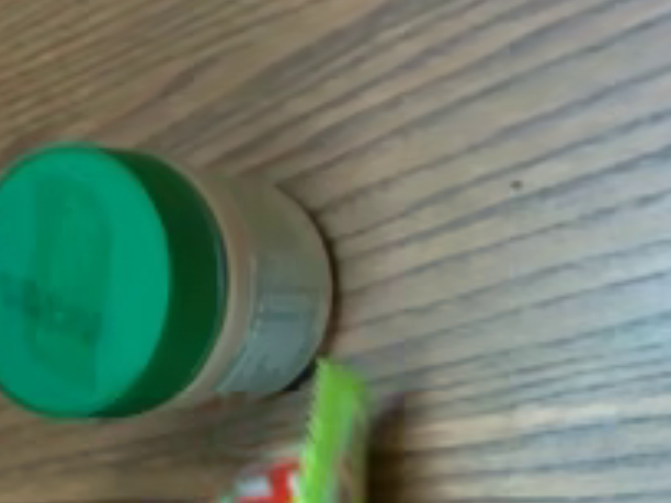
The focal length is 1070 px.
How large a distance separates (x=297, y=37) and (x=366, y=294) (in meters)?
0.078

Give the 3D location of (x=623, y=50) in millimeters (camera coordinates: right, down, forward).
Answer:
(66, -47, 282)

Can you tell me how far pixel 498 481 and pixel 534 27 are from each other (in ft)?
0.377

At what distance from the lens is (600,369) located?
277 millimetres

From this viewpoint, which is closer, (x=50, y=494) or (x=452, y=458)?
(x=452, y=458)

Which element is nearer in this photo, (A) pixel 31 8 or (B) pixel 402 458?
(B) pixel 402 458

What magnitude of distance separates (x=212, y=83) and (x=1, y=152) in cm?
8.9

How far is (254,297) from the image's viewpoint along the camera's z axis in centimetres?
26.5

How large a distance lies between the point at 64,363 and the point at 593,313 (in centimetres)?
12.9

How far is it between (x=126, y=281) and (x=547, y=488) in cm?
11.9

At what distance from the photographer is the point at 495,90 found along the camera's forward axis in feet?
0.966

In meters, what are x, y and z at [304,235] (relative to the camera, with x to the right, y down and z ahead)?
(-0.009, -0.004, 0.296)

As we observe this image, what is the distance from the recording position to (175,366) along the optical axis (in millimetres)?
244

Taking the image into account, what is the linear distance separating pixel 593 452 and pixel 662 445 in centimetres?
1.5

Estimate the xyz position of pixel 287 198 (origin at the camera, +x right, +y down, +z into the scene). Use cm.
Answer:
(-1.4, -1.4, 30.5)

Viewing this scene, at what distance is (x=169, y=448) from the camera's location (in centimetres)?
33.0

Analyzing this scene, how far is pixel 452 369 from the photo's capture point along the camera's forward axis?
29.4cm

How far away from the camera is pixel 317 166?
12.39 inches

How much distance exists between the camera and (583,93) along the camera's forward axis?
28.5cm

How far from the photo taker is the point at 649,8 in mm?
280
